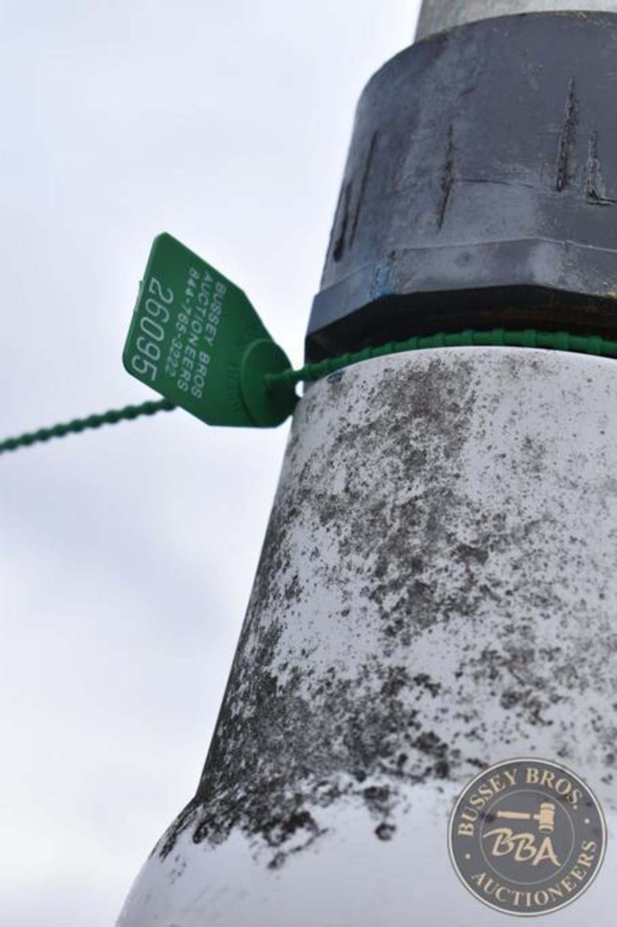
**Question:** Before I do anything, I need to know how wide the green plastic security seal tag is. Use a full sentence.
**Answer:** A gripper closing on the green plastic security seal tag needs an opening of about 29 mm.

